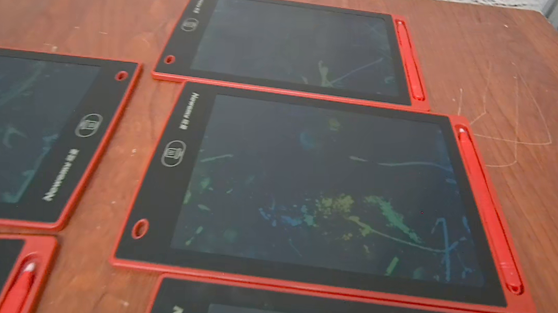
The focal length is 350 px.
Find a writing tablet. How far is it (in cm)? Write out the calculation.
Location: (302, 191)
Endpoints: (145, 173), (500, 216)
Span in the image = sqrt((500 - 145)^2 + (216 - 173)^2) = 358 px
Real span: about 21.8 cm
Depth = focal length * real span / span in the image = 350 * 21.8 / 358 = 21.3 cm
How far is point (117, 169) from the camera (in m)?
0.207
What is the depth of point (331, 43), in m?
0.313
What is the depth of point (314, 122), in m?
0.247
